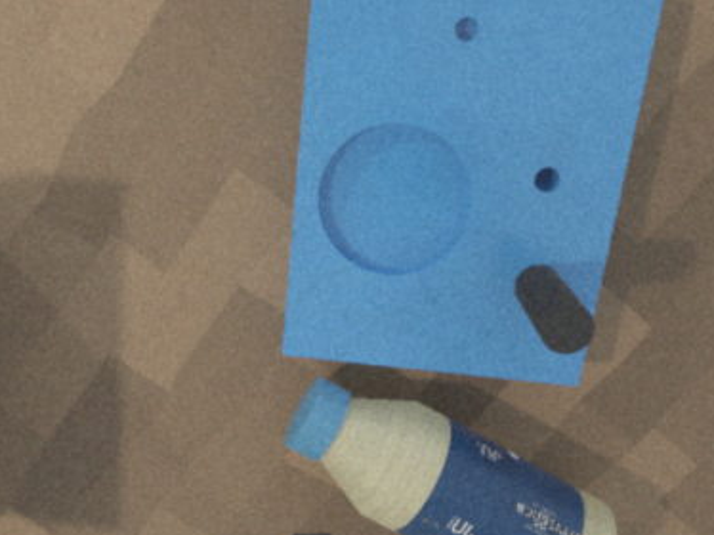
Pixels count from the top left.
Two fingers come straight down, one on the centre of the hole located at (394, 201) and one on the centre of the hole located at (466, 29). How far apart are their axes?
2.4 in
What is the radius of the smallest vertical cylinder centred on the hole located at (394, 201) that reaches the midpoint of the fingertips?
1.3 in
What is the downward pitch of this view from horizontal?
73 deg
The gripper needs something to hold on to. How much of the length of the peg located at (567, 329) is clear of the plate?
1.7 in
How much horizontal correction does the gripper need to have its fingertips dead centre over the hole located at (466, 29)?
3.3 in
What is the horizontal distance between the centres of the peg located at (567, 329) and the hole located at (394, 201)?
2.4 in
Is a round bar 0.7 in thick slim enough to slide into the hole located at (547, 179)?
no
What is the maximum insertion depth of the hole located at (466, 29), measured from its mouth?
0.2 in
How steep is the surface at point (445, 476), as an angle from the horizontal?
34 deg
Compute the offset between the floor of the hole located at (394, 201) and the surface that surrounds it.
0.2 in
